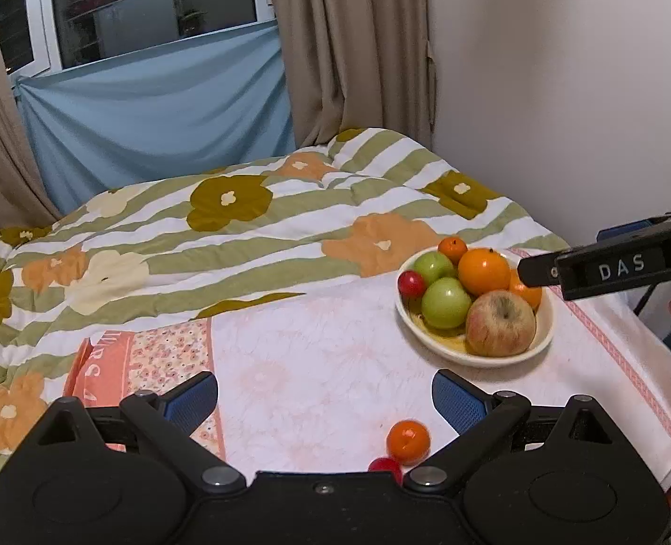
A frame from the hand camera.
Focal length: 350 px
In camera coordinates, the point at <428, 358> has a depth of 35cm.
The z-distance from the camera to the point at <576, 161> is 84cm.
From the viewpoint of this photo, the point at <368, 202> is 94cm away.
